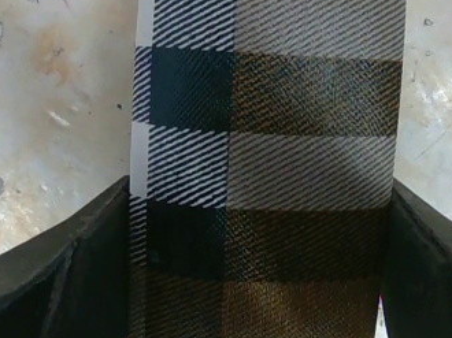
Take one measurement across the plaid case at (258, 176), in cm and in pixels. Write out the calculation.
Actual span ~ 5.9 cm
Endpoints: (130, 169), (390, 184)
Apparent span = sqrt((390 - 130)**2 + (184 - 169)**2) = 260 px
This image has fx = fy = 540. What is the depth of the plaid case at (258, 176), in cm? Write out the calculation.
Depth = focal length * actual span / apparent span = 540 * 5.9 / 260 = 12.3 cm
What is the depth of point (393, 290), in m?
0.101
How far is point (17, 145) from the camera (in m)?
0.147
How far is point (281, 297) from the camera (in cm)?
11.9
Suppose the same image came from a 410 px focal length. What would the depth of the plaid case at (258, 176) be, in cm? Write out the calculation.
Depth = focal length * actual span / apparent span = 410 * 5.9 / 260 = 9.3 cm
